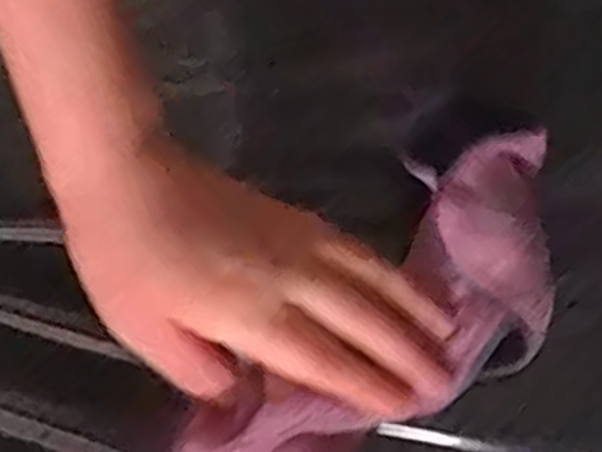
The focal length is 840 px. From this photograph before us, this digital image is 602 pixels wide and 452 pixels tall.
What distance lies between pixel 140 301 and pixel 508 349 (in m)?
0.15

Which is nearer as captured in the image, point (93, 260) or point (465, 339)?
point (93, 260)

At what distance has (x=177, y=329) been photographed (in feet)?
1.02

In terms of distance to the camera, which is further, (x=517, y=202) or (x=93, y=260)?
(x=517, y=202)

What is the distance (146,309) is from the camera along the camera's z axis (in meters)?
0.31

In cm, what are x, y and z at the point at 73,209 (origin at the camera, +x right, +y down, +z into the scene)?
(-8.4, -0.6, 31.2)

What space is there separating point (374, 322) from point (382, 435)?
49 mm

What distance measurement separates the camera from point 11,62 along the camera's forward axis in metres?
0.30

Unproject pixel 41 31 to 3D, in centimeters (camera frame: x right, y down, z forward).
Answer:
(-9.1, -6.8, 29.4)

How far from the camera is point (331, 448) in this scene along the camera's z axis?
0.32m

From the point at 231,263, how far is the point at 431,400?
0.10m

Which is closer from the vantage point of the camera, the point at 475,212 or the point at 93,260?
the point at 93,260

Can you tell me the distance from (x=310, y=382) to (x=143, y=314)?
68 mm

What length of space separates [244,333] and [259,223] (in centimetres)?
4.6

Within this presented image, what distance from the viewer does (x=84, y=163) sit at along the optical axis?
1.003ft

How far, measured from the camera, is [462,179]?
369 mm

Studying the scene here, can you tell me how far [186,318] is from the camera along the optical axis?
12.07 inches

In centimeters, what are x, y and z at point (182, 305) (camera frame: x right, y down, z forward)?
(-4.3, 2.9, 30.5)

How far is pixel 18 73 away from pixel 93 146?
0.04 meters

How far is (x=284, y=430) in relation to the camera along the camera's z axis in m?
0.32

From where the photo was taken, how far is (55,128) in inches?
12.03
